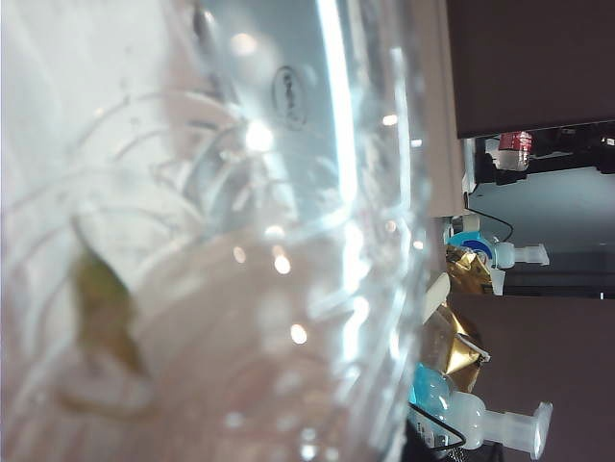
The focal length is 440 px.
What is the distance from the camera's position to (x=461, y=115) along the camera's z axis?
0.530 metres

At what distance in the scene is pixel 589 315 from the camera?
0.516 metres

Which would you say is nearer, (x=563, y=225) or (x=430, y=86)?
(x=430, y=86)

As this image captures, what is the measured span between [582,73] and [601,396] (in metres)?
0.379

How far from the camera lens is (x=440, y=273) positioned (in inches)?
17.45

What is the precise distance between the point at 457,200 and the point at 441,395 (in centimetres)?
24.2

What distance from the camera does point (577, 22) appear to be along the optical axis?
45.1 cm

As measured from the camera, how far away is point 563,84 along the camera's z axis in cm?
47.1

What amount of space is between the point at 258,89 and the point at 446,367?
34.8cm

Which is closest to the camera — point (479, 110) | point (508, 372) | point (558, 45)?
point (558, 45)

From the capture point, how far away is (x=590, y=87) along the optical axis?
460 mm

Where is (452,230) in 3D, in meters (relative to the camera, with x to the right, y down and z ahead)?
(0.215, 0.001, 0.675)

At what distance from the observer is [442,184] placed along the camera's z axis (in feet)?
1.730

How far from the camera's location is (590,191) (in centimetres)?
180.2

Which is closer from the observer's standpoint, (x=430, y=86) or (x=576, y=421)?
(x=430, y=86)

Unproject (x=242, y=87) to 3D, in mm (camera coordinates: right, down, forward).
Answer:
(-40, -80, 247)

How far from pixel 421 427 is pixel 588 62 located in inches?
15.80
